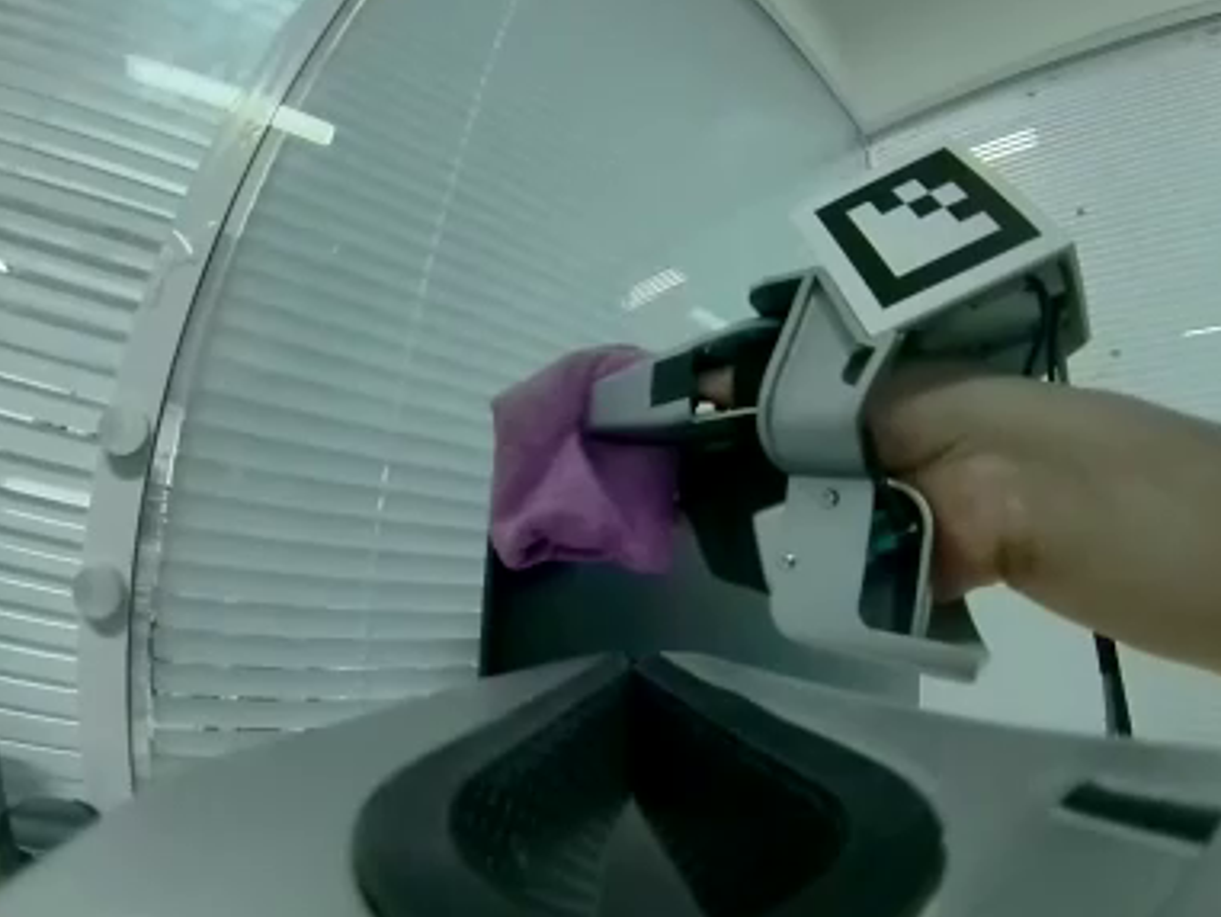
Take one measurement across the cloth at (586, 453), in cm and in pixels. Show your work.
Actual span ~ 9.8 cm
Edge pixels: (583, 561), (589, 349)
Span in the image = sqrt((589 - 583)**2 + (561 - 349)**2) = 212 px
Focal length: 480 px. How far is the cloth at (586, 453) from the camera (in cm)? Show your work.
Depth = focal length * actual span / span in the image = 480 * 9.8 / 212 = 22.2 cm
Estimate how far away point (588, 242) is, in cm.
49.4
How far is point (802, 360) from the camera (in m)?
0.136
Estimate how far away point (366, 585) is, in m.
0.310
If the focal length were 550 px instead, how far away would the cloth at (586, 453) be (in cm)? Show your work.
Depth = focal length * actual span / span in the image = 550 * 9.8 / 212 = 25.4 cm
